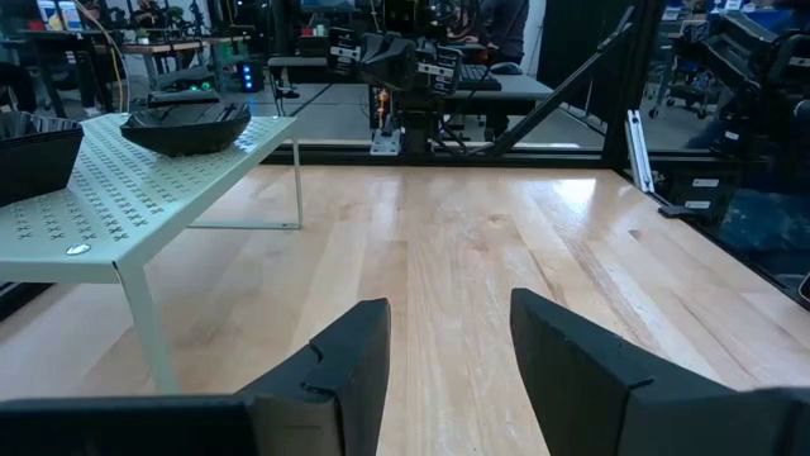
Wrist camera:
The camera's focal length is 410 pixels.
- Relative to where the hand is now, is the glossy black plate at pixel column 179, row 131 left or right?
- Left
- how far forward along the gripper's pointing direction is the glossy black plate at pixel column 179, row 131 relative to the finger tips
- 201 millimetres
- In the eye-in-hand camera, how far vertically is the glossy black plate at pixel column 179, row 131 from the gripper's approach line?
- 25 millimetres up
